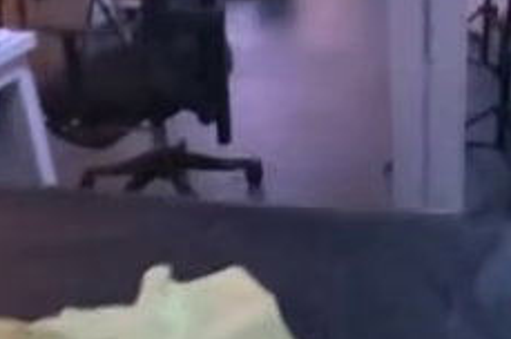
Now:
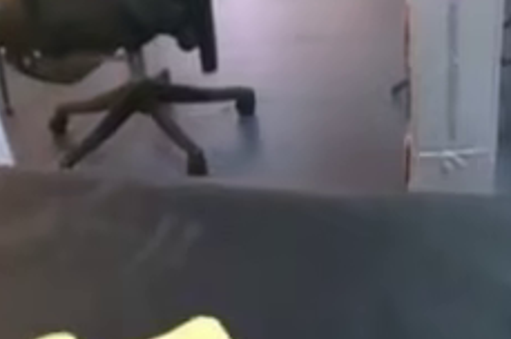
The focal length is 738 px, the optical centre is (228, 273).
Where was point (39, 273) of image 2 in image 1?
[142, 249]
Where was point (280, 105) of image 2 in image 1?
[284, 175]
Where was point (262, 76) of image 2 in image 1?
[269, 150]
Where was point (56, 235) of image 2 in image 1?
[151, 229]
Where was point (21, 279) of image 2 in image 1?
[132, 253]
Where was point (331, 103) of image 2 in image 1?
[330, 176]
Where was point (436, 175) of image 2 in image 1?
hidden
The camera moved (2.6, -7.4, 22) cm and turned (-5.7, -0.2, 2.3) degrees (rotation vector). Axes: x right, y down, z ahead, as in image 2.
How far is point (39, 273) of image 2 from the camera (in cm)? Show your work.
Same point in image 1: (142, 249)
Lens distortion: small
Corrected for the turn = (142, 249) rotated by (5.7, 0.2, -2.3) degrees = (142, 179)
Parallax in x = 142 − 39 = 103 px
Pixels from centre = 142 − 228 = -86 px
Depth = (focal length × move right − pixels from centre × move ahead) ÷ parallax = (738 × 2.6 − (-86) × 22) ÷ 103 = (1918.8 − (-1892)) ÷ 103 = 3810.8 ÷ 103 = 37.0 cm
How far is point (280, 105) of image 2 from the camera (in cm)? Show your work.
Same point in image 1: (284, 175)
Lens distortion: small
Corrected for the turn = (284, 175) rotated by (5.7, 0.2, -2.3) degrees = (282, 97)
Parallax in y = 97 − 105 = -8 px, too small to triangulate
Estimated depth ≈ 223.4 cm
